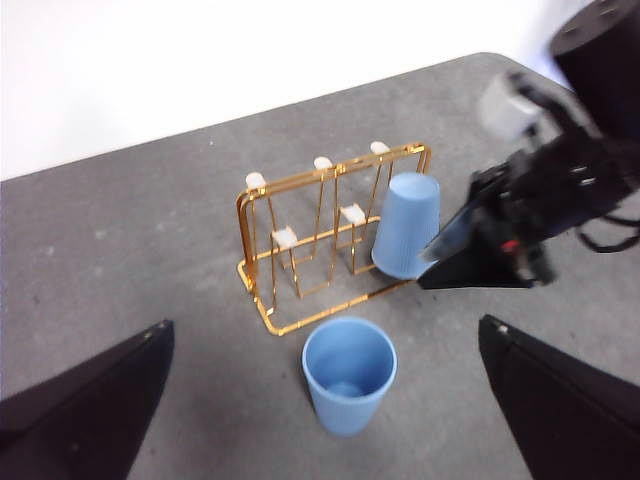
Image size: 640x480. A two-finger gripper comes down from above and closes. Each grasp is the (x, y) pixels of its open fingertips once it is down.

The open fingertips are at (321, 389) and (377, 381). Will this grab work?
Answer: No

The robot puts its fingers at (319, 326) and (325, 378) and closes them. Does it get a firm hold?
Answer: No

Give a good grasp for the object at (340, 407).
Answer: [[299, 364], [396, 378]]

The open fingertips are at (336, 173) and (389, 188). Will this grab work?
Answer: Yes

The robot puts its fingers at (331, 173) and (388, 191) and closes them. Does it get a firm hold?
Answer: Yes

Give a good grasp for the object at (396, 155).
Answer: [[340, 177], [357, 194]]

